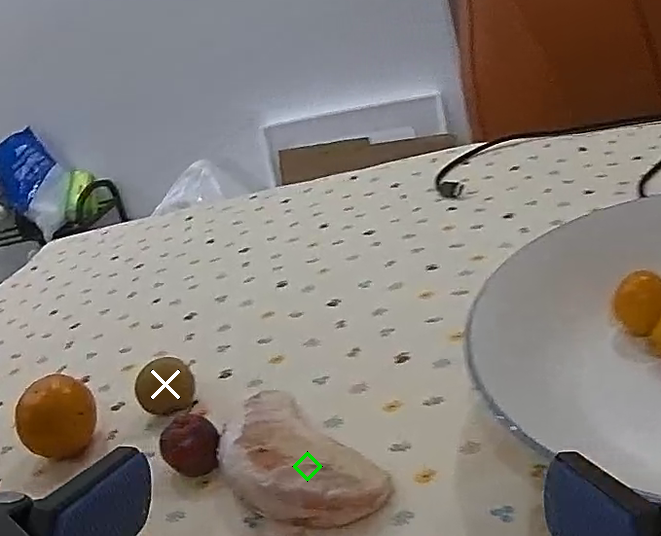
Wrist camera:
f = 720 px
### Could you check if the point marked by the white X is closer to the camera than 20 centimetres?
no

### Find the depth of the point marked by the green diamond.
24.1 centimetres

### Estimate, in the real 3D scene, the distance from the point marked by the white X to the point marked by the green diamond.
10.4 centimetres

